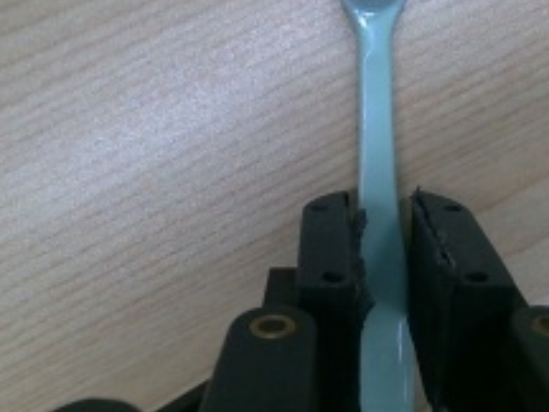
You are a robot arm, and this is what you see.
How much distance lies between the table seen at x=41, y=158 and the toothbrush seen at x=379, y=158, point to point? Give it in cm. Leave out the unit.
=> 7
How far is the spot at pixel x=146, y=400 away from the spot at pixel x=191, y=136? Give it in cm. Leave out the unit.
=> 6
If you measured from the camera, how much farther would the toothbrush seen at x=379, y=158 be than the spot at pixel x=341, y=232? Give it in cm. Leave out the unit.
=> 2
Please tell me the depth of the table seen at x=41, y=158 as seen from the camera. Give it in cm. Leave out the unit.
=> 11
What distance separates the spot at pixel x=407, y=136 from the camera? Give it in cm. Leave out the unit.
=> 11
Determine whether the spot at pixel x=191, y=136 is located at a distance greater than 20cm from the camera.
=> no
Which one is deeper in the image, the spot at pixel x=329, y=352 or the spot at pixel x=296, y=115?
=> spot at pixel x=296, y=115
